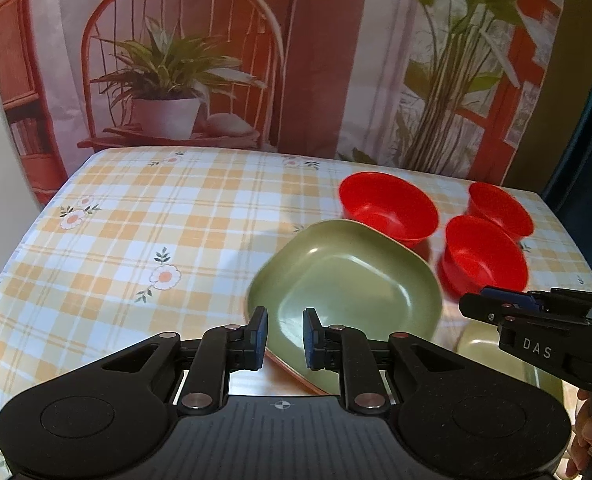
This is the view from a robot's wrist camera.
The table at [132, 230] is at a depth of 31.0 centimeters.
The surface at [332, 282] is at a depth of 27.2 centimeters.
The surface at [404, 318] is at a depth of 24.6 centimeters.
